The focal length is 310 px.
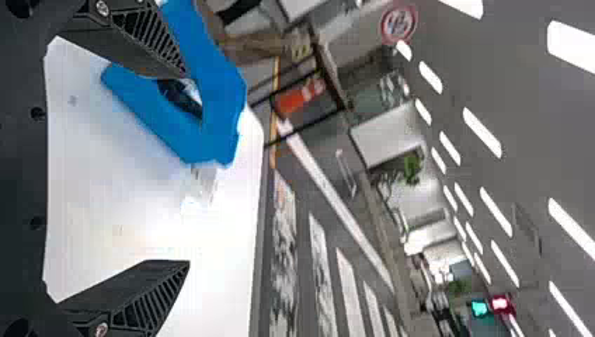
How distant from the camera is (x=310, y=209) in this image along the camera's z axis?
363.9 centimetres

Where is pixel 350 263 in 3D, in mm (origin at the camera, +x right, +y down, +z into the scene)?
(674, 1339, 4245)

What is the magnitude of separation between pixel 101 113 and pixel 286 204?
264.8 cm

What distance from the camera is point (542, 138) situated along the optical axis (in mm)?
3494

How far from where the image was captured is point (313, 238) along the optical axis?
3.302 metres

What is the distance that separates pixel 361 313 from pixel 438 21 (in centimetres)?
450.4

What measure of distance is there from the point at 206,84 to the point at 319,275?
267.0 centimetres

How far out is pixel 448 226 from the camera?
25.406 ft

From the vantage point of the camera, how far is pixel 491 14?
3411 mm

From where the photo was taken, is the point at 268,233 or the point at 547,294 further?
the point at 547,294

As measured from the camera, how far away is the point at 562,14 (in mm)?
2476

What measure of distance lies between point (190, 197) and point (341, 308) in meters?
3.171

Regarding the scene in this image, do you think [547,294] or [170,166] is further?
[547,294]

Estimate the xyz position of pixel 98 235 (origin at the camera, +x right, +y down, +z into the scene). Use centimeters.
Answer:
(-21.6, 7.2, 32.1)

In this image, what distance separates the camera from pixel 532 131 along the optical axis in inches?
142.88

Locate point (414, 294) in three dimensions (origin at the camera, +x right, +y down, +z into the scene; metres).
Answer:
(2.650, 2.980, 7.113)

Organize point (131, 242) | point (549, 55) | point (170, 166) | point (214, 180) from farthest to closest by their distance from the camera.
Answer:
point (549, 55), point (214, 180), point (170, 166), point (131, 242)

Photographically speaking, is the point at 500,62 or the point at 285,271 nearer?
the point at 285,271

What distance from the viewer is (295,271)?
2563 mm

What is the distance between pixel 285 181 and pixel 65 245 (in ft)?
9.718

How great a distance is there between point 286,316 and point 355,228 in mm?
3519

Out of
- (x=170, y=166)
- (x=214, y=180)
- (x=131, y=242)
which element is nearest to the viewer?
(x=131, y=242)

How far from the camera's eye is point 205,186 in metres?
0.545
